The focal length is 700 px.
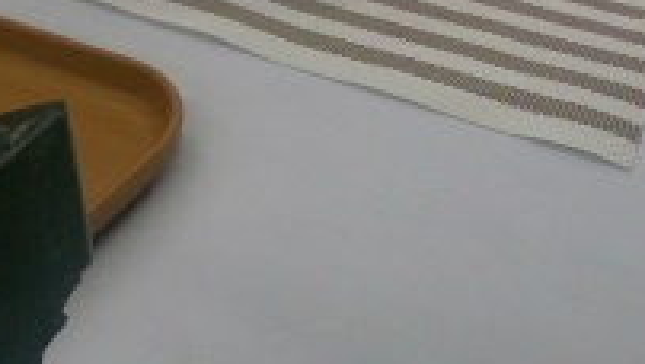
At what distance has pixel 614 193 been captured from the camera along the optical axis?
19.9cm

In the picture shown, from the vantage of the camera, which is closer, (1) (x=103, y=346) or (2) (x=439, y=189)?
(1) (x=103, y=346)

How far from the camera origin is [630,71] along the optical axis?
0.813ft

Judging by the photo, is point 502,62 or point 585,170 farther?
point 502,62

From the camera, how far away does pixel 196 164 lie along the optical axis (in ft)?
0.679

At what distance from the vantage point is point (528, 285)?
17.3cm

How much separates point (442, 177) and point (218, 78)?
8.6cm

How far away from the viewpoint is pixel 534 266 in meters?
0.178

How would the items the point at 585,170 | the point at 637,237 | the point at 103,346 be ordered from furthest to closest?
the point at 585,170, the point at 637,237, the point at 103,346

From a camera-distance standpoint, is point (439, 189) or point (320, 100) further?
point (320, 100)

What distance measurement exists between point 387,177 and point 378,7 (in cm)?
10.2

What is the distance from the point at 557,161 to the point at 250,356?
11.1cm

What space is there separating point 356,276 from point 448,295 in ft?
0.077

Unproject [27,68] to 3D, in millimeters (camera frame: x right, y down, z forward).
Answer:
(-96, -37, 233)

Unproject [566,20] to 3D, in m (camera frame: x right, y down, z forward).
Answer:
(0.101, -0.066, 0.275)

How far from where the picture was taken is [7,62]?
23.5 centimetres

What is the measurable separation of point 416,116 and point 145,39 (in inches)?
4.14

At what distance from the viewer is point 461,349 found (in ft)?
0.524

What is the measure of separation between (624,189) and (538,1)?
0.119 meters

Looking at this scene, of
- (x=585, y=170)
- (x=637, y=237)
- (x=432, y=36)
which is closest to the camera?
(x=637, y=237)

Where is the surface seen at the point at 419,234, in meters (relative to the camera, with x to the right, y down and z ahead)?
(0.026, 0.014, 0.186)

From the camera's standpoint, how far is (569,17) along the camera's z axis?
0.277 meters

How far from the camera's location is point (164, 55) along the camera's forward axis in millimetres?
251
